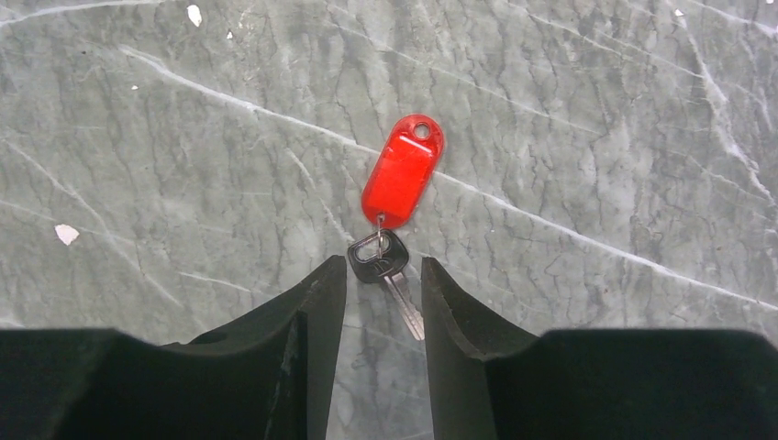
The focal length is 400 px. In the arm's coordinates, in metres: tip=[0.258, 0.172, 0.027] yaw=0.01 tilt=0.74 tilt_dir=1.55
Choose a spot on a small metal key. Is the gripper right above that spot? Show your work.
Small metal key: pixel (390, 266)
Going straight down, the gripper lands at: (381, 255)
Offset right in the image ≈ 0.004 m
Offset up in the image ≈ -0.005 m
Image right, in the arm's axes = (cos(yaw), sin(yaw)) = (cos(0.01), sin(0.01)) = (1.000, 0.010)
Image up, in the arm's axes = (-sin(yaw), cos(yaw)) = (-0.010, 1.000)
Move = offset right × image right + offset up × image up = 0.004 × (1.000, 0.010) + (-0.005) × (-0.010, 1.000) = (0.004, -0.005) m
Goal = tip + move = (0.258, 0.172) + (0.004, -0.005) = (0.262, 0.167) m
Distance to move = √(0.004² + (-0.005)²) = 0.006 m
Lined up (within 0.02 m)? 0.006 < 0.02, so yes
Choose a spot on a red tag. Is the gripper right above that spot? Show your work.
Red tag: pixel (402, 171)
Going straight down, the gripper lands at: (381, 255)
Offset right in the image ≈ 0.009 m
Offset up in the image ≈ 0.035 m
Image right, in the arm's axes = (cos(yaw), sin(yaw)) = (cos(0.01), sin(0.01)) = (1.000, 0.010)
Image up, in the arm's axes = (-sin(yaw), cos(yaw)) = (-0.010, 1.000)
Move = offset right × image right + offset up × image up = 0.009 × (1.000, 0.010) + 0.035 × (-0.010, 1.000) = (0.009, 0.035) m
Goal = tip + move = (0.258, 0.172) + (0.009, 0.035) = (0.267, 0.207) m
Distance to move = √(0.009² + 0.035²) = 0.036 m
Lined up (within 0.02 m)? 0.036 ≥ 0.02, so no
